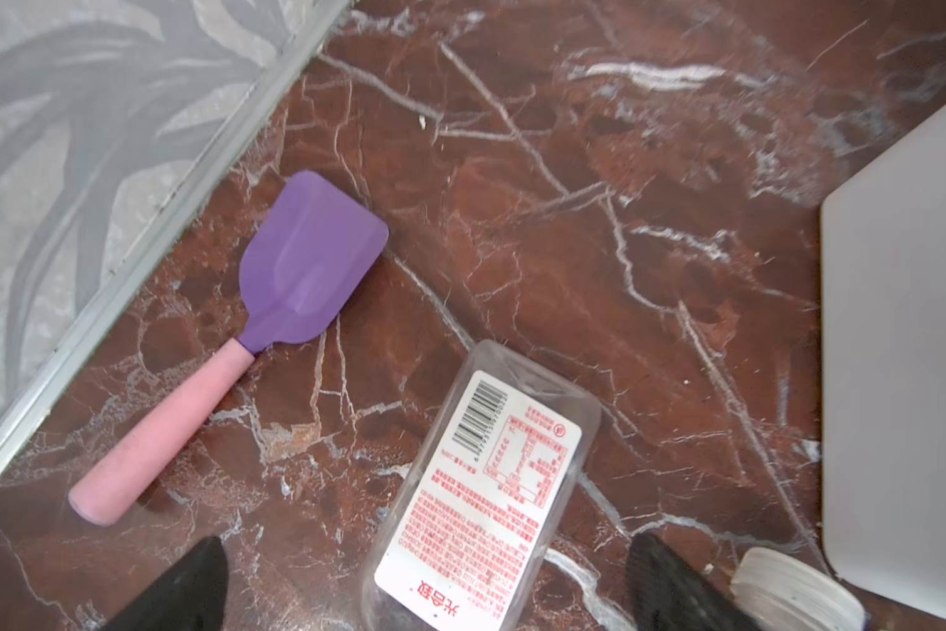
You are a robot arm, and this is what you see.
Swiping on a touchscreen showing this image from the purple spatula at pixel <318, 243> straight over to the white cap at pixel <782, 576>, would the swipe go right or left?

right

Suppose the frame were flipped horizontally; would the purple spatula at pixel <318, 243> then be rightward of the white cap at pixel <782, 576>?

yes

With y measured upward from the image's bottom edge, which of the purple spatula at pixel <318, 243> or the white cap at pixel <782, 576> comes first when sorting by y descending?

the purple spatula

